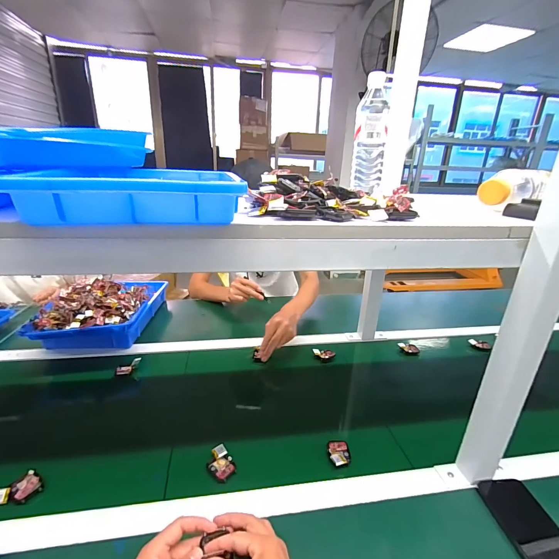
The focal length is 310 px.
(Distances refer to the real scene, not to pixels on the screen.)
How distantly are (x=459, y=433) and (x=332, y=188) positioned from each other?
0.467 m

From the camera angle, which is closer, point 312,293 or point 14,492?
point 14,492

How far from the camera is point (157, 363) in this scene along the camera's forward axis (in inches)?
30.97

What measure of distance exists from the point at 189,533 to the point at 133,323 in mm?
540

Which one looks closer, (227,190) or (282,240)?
(227,190)

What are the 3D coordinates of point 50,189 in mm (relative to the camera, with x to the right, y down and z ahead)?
(-198, -78, 268)

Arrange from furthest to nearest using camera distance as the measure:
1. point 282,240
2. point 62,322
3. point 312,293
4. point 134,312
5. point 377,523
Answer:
point 312,293, point 134,312, point 62,322, point 377,523, point 282,240

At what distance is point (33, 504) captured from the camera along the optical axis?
448mm

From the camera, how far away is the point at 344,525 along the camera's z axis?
0.440 meters

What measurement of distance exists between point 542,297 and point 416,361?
1.650 feet

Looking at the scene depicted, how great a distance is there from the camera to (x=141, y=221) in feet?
1.002

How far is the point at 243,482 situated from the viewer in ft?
1.617

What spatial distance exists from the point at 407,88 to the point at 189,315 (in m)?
0.858

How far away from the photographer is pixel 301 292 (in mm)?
932

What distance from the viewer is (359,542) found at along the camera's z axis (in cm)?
42.1

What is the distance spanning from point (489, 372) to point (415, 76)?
61.0 centimetres

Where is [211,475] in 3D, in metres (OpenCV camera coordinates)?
(-0.108, 0.313, 0.496)

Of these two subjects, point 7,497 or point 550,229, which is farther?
point 7,497

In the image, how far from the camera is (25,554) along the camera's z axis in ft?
1.237

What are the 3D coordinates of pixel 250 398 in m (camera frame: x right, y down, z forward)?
(-0.107, 0.434, 1.126)

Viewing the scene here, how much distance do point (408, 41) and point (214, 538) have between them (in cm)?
91.7

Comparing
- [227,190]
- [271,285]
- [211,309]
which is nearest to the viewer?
[227,190]

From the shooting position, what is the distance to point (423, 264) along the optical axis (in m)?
0.392
